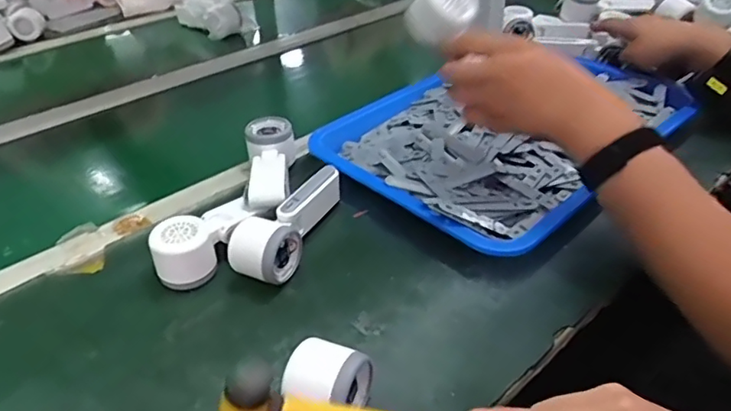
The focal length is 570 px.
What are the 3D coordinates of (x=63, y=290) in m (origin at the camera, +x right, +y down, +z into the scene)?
(-0.303, 0.086, 0.572)

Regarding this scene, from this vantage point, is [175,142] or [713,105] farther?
[175,142]

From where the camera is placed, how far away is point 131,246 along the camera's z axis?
0.626 meters

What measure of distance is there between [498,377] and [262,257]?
0.793 feet

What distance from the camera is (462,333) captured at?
51.6 centimetres

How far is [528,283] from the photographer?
1.824 feet

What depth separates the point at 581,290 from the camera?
1.803 ft

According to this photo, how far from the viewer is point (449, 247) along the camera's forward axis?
59.4cm

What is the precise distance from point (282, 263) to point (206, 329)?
94 millimetres

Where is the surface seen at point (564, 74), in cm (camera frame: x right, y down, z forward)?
(18.2, -12.0, 52.1)

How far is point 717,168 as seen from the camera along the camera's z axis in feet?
2.359

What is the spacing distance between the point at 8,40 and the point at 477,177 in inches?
40.83

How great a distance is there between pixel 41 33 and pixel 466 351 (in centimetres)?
116.6

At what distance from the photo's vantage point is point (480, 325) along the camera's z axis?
52.0 centimetres

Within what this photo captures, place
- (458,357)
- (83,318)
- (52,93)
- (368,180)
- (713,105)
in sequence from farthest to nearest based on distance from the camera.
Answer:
(52,93) → (713,105) → (368,180) → (83,318) → (458,357)

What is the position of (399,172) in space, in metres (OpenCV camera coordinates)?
(0.040, -0.039, 0.663)

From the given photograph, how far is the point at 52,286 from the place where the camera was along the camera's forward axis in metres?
0.572

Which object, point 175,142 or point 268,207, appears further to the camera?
point 175,142

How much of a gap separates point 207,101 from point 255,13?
272 millimetres

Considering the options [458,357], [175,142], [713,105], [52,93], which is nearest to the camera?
[458,357]

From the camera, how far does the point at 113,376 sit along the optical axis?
1.617 ft

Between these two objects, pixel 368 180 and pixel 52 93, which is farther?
pixel 52 93

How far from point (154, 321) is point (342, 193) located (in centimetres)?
25.4
